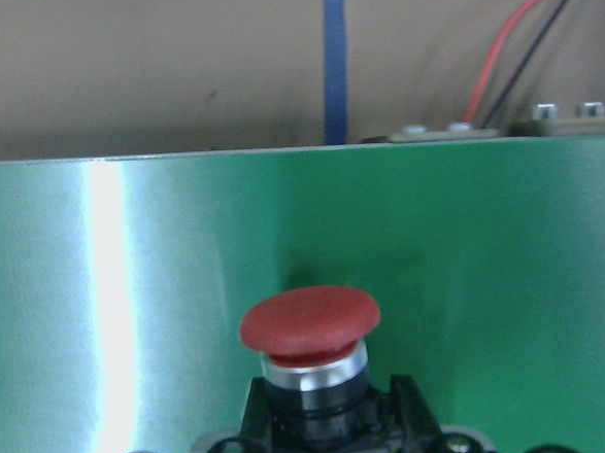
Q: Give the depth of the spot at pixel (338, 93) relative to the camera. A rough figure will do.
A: Roughly 22cm
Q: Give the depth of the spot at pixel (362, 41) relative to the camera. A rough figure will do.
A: Roughly 21cm
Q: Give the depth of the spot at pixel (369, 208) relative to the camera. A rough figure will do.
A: Roughly 15cm
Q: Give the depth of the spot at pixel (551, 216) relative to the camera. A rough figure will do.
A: Roughly 15cm
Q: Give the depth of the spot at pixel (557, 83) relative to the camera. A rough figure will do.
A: Roughly 21cm
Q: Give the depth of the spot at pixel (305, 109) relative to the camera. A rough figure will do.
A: Roughly 22cm
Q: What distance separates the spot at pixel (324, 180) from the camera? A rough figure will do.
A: Roughly 15cm
